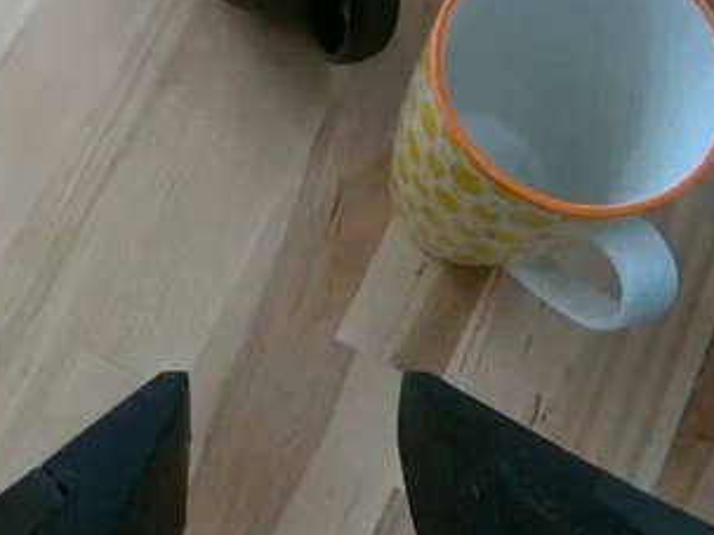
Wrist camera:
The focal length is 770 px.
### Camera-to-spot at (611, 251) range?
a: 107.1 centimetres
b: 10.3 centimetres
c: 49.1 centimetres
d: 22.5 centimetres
d

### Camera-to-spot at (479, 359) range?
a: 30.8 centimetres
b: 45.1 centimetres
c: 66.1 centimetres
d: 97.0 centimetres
a

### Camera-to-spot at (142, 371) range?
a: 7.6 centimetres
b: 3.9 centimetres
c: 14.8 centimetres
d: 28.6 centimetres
d

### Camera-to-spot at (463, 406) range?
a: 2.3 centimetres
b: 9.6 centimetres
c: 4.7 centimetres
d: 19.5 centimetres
b

